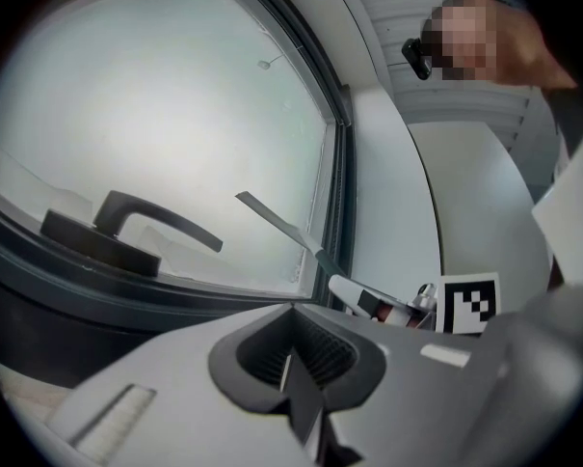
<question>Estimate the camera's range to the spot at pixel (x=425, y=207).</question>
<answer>The depth of the spot at pixel (x=425, y=207) is 32.2 centimeters.</answer>
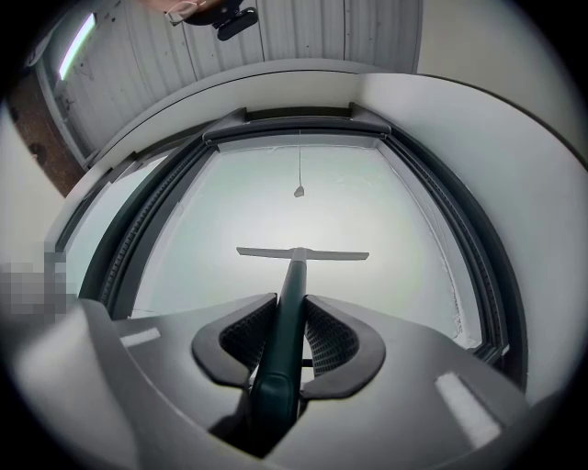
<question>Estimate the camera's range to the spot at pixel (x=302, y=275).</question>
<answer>The depth of the spot at pixel (x=302, y=275) is 12.4 centimeters.</answer>
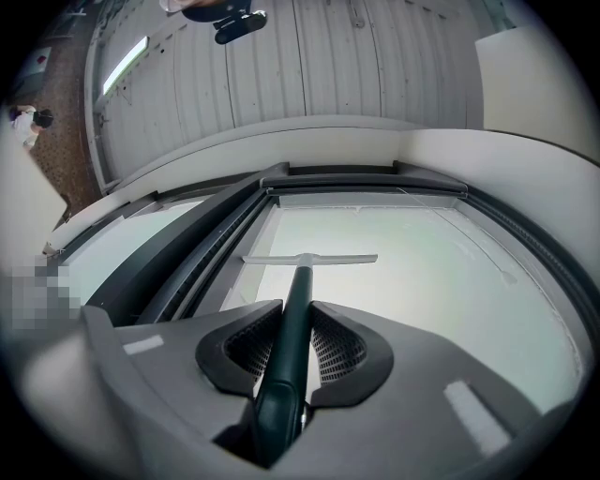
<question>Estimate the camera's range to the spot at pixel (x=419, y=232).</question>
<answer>The depth of the spot at pixel (x=419, y=232) is 31.4 centimeters.</answer>
